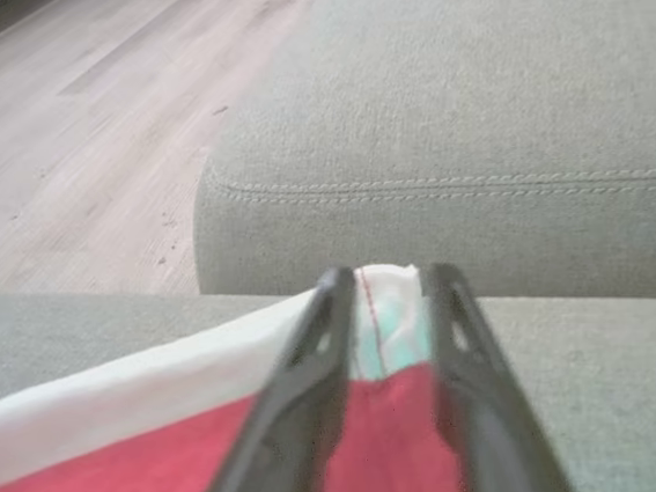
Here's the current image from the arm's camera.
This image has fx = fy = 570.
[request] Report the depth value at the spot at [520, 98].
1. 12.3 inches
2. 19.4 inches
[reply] 1
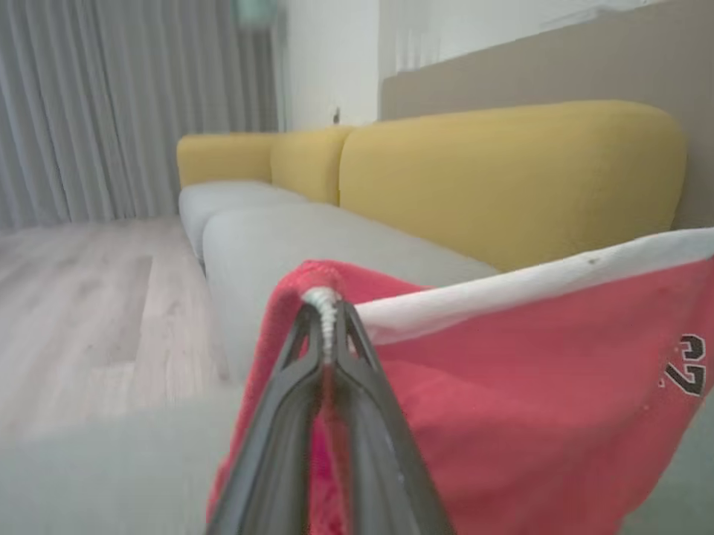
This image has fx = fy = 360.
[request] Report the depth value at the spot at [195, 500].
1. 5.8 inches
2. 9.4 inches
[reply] 2
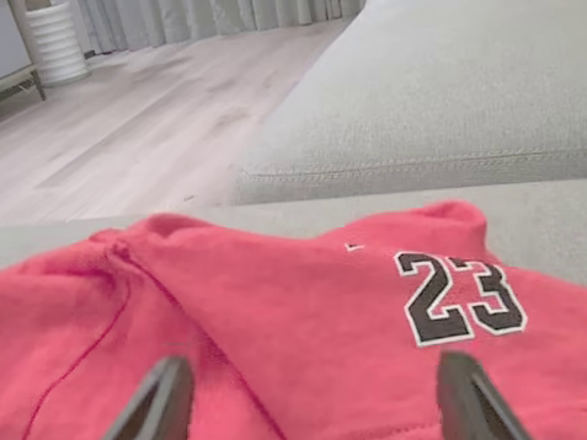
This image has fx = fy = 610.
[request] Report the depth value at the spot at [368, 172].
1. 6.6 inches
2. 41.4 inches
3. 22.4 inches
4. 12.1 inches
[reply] 3
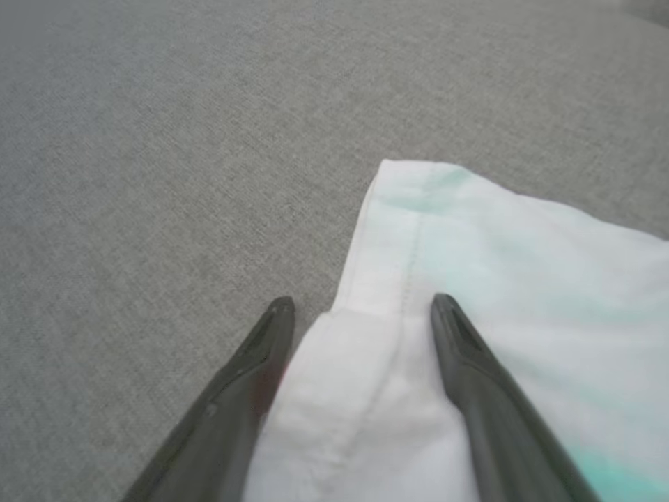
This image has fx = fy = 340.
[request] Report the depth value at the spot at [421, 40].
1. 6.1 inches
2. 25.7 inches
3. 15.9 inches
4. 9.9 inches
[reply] 1
